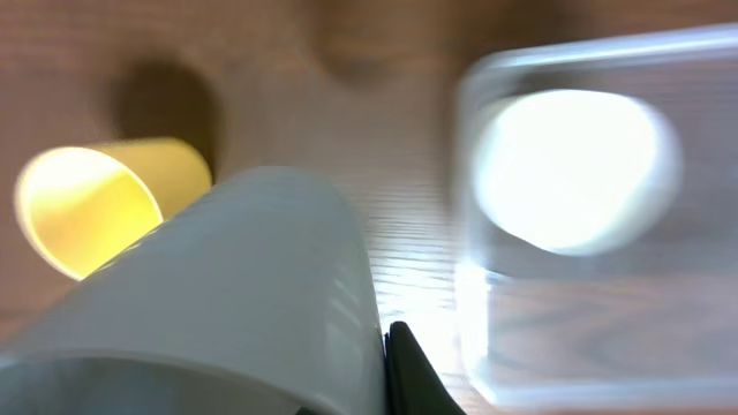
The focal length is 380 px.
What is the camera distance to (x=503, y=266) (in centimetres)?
30.4

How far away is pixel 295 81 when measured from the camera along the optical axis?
26.0cm

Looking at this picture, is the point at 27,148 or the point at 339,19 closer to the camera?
the point at 339,19

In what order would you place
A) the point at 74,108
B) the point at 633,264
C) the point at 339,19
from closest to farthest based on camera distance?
the point at 339,19 < the point at 74,108 < the point at 633,264

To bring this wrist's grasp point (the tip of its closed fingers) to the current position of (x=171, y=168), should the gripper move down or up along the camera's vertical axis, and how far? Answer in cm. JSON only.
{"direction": "up", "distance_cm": 6.0}

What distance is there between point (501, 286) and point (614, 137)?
0.14m

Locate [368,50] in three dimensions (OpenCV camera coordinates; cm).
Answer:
(-0.6, -10.9, 25.3)

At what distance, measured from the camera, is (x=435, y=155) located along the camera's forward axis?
0.28m

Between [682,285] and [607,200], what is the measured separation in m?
0.11

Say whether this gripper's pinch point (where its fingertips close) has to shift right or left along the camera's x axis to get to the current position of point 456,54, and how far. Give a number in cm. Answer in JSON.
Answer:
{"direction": "right", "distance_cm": 5.5}

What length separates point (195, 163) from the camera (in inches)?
10.52

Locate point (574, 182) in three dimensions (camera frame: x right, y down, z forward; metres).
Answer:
(0.149, -0.021, 0.281)

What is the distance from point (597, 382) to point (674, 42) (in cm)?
28.6

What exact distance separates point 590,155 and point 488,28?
0.389 ft

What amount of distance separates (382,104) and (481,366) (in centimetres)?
24.4

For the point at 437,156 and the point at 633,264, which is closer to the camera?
the point at 437,156

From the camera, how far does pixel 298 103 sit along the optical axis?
266mm

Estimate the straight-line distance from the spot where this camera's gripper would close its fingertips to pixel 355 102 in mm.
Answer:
203

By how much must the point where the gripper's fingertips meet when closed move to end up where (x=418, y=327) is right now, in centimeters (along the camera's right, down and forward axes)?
(3.7, 6.7, 22.9)

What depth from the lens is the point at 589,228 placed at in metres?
0.29

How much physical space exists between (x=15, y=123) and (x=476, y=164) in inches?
13.41

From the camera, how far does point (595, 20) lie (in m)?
0.25

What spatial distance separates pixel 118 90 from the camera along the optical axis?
26.3 cm

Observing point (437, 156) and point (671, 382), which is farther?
point (671, 382)

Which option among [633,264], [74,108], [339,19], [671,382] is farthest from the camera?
[671,382]

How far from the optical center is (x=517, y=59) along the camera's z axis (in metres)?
0.25

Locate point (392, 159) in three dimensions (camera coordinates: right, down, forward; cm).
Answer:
(1.2, -3.8, 27.8)
